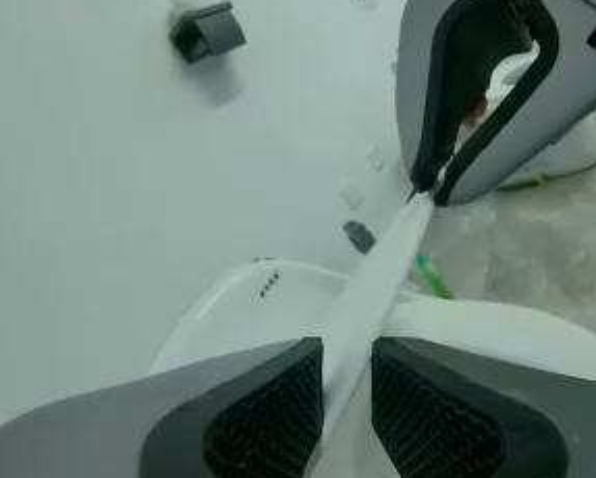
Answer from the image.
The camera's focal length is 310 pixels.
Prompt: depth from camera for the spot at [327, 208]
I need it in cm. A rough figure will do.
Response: 107 cm

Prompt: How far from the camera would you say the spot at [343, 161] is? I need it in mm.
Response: 1148 mm

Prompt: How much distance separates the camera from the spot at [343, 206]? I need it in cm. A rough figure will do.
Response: 112 cm

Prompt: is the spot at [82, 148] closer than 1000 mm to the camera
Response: yes

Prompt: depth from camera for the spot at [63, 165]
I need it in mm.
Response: 589 mm

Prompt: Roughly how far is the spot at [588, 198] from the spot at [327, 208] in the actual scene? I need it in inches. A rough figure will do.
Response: 37 in

